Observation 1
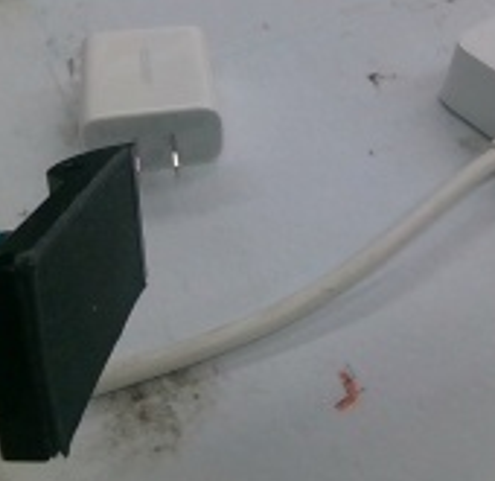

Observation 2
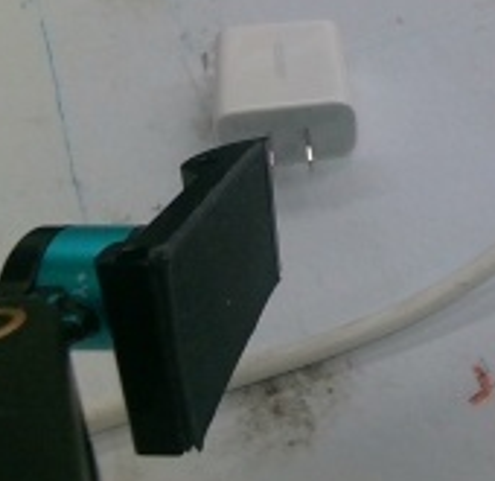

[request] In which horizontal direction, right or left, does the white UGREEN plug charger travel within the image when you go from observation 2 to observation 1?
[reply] Left
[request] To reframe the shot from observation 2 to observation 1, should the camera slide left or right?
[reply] Right
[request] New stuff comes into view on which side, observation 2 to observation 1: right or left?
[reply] Right
